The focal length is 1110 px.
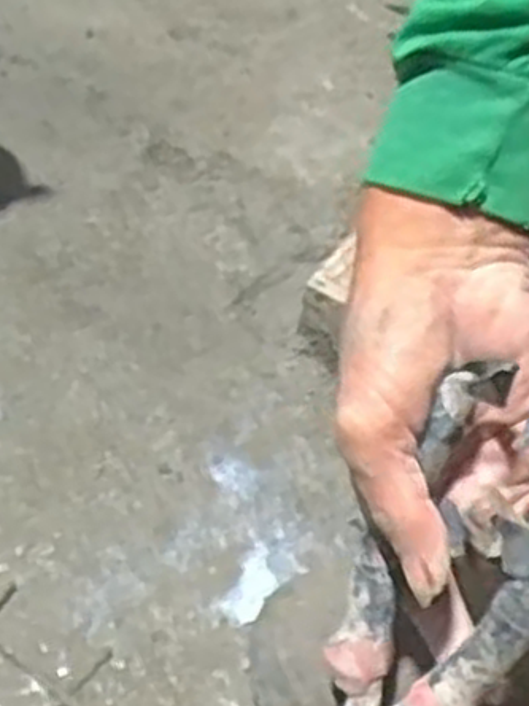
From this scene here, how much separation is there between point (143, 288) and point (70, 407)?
11.2 cm

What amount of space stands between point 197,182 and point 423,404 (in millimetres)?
446

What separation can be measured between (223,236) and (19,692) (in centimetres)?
36.4

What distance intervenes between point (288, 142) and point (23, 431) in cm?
34.7

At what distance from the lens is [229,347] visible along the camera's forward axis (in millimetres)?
685

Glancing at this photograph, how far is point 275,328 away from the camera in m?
0.70

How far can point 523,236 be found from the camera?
0.42 meters

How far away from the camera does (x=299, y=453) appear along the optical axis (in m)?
0.63

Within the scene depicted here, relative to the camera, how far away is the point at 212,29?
3.109 feet

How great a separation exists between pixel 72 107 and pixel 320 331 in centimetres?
29.4

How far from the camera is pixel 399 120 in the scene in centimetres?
42.5

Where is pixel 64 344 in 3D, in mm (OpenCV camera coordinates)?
(-121, -5, 659)

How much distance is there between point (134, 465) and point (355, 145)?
1.143ft

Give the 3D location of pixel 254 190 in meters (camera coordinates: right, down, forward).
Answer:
(-0.008, -0.117, 0.799)

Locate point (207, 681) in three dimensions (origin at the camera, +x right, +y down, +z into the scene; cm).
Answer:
(-2.8, 15.4, 52.2)

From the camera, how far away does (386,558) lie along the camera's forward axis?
0.42 m

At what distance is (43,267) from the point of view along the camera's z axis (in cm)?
70.6

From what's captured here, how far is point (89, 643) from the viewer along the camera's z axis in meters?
0.52
